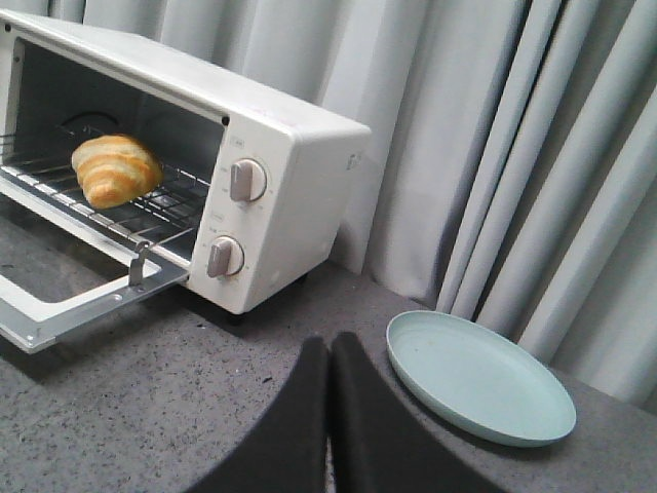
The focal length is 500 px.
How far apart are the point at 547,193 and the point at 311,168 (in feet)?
1.014

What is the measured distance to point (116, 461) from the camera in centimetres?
31.7

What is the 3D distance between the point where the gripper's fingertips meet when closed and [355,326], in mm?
463

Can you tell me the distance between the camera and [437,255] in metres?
0.691

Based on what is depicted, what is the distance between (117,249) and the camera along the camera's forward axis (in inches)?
18.77

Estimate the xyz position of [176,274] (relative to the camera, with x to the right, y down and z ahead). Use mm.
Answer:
(-146, 36, 471)

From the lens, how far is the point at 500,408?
506 mm

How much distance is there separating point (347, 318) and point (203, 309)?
16.8 centimetres

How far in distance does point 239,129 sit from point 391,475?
0.385m

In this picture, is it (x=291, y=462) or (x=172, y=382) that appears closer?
(x=291, y=462)

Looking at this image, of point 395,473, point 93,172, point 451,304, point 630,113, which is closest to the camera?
point 395,473

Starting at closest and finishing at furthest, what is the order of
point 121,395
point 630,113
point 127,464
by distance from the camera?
point 127,464 < point 121,395 < point 630,113

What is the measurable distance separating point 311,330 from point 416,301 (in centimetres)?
22.6

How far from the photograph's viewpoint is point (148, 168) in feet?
1.647

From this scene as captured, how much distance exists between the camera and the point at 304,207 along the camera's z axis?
0.482 metres

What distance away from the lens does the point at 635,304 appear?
59.5 centimetres

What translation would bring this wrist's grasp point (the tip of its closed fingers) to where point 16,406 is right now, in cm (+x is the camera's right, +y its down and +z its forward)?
(-20.7, 7.9, 21.3)

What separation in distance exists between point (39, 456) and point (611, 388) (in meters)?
0.605

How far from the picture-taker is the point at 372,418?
0.255 feet

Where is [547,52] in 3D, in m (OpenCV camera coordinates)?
(0.248, -0.211, 0.585)

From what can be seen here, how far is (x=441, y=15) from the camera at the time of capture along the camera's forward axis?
627 mm

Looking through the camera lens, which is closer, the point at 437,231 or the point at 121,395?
the point at 121,395

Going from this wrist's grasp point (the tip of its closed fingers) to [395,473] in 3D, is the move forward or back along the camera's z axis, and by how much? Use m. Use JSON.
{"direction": "back", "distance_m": 0.054}

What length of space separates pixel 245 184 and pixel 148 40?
0.339 m

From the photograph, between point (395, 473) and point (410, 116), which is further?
point (410, 116)

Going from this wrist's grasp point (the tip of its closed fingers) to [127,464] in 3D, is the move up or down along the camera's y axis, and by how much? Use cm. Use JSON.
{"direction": "down", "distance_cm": 11.2}

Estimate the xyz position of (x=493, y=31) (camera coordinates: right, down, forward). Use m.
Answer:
(0.189, -0.240, 0.594)
